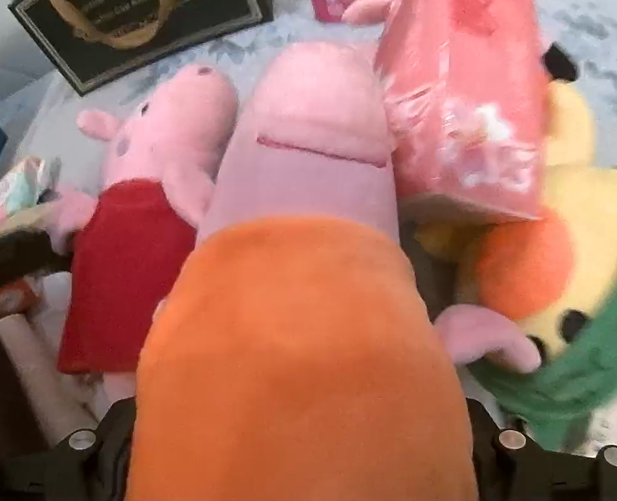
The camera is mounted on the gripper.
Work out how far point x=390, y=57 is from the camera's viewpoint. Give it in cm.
approximately 12.7 centimetres

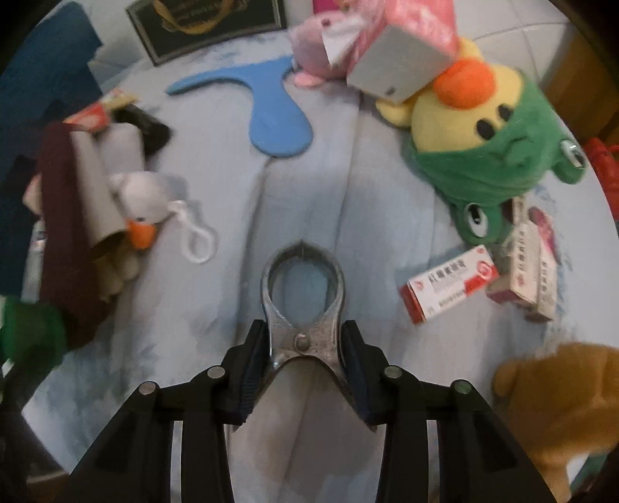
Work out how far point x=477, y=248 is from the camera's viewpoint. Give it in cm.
approximately 12.6 centimetres

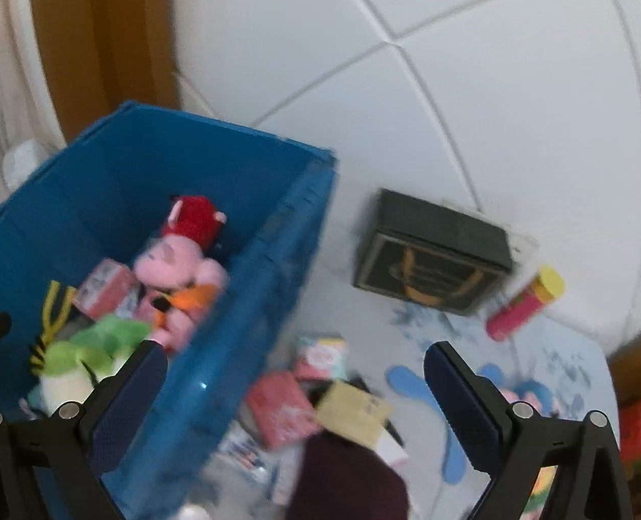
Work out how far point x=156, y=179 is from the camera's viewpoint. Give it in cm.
approximately 55.7 centimetres

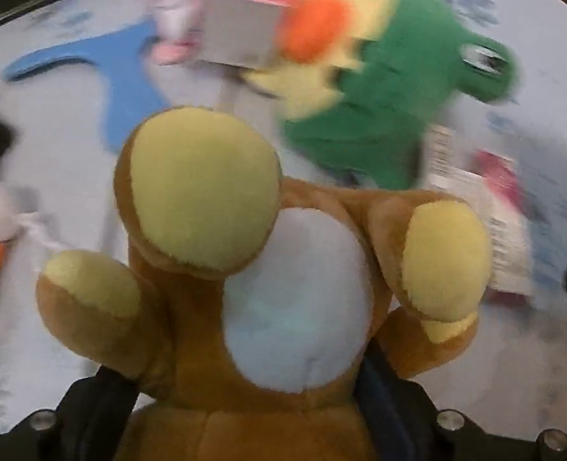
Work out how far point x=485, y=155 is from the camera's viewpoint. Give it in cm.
approximately 23.5 centimetres

